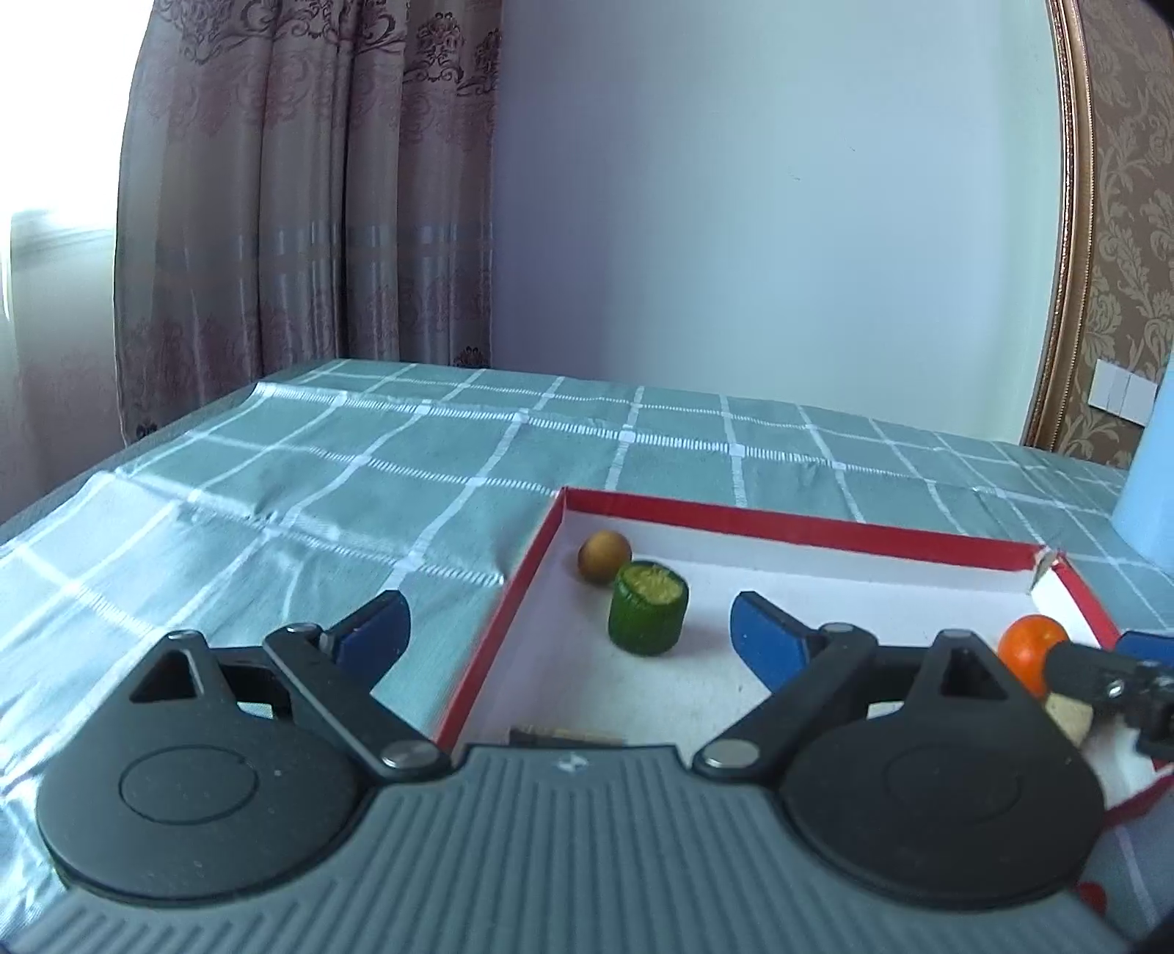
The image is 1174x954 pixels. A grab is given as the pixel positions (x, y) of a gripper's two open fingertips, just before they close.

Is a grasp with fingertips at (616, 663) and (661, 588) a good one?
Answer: Yes

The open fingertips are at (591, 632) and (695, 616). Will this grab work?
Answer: Yes

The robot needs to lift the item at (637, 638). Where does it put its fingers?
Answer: [[585, 613], [704, 633]]

